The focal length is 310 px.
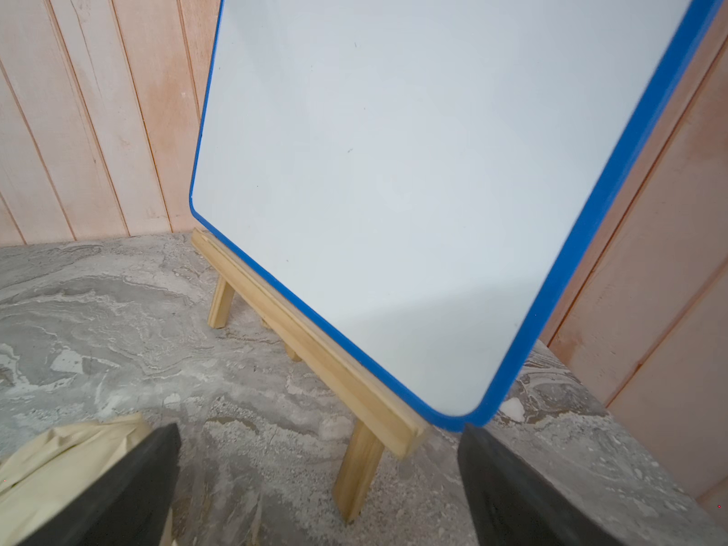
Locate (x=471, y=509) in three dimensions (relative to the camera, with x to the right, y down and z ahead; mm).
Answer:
(31, 66, 98)

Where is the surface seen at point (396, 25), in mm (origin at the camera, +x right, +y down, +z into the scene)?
(14, -106, 142)

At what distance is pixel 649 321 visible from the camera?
12.03 inches

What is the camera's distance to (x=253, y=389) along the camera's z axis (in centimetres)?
23.5

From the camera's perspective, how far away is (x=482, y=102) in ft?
0.396

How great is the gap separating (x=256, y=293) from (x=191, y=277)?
0.668ft

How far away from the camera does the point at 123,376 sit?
22.9 centimetres

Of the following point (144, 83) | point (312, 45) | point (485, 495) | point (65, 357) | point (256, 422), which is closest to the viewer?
point (485, 495)

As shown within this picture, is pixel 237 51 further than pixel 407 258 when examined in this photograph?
Yes

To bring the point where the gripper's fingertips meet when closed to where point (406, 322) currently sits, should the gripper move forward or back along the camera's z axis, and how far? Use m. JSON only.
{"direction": "forward", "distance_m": 0.047}

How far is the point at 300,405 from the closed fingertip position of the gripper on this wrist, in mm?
147

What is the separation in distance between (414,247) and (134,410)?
0.233 meters

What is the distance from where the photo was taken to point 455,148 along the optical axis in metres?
0.127

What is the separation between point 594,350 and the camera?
13.37 inches

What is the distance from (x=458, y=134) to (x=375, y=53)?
0.062 metres

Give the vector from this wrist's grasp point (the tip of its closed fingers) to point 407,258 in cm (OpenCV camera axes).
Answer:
(3.2, -5.6, 4.6)

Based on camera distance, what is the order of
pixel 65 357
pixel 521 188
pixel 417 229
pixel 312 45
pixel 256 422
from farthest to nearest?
pixel 65 357 → pixel 256 422 → pixel 312 45 → pixel 417 229 → pixel 521 188

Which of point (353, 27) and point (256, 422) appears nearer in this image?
point (353, 27)

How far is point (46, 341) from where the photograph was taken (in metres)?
0.247

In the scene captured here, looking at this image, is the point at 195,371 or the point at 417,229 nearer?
the point at 417,229

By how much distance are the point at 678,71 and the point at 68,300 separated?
0.459m

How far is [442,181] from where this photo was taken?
0.428 feet

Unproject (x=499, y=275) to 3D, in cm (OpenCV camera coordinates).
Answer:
(4.8, 0.1, 11.9)

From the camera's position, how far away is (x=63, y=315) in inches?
10.82

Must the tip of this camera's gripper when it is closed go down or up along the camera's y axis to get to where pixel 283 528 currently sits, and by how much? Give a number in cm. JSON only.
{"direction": "down", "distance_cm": 8.5}

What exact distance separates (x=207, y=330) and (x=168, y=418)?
0.285 feet

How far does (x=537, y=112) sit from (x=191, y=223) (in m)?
0.462
